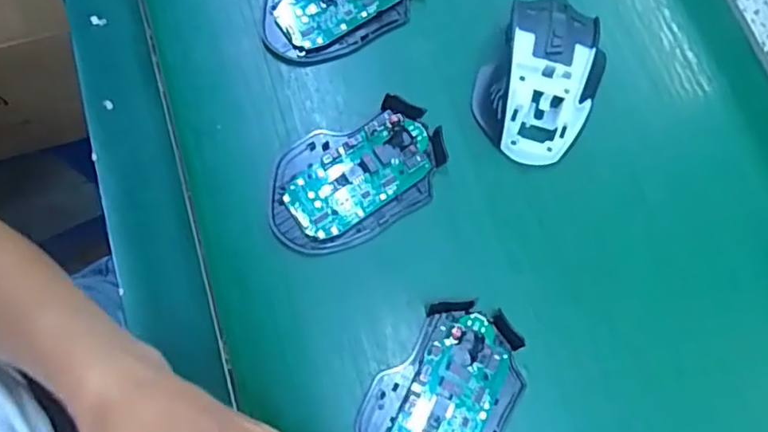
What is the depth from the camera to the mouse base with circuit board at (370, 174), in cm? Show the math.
Edge pixels: (271, 220), (443, 132)
Real size across the view ≈ 12.1 cm
Apparent size = √((443 - 271)² + (220 - 132)²) = 193 px
Focal length ≈ 600 px
Depth = focal length · real size / apparent size = 600 · 12.1 / 193 = 37.6 cm
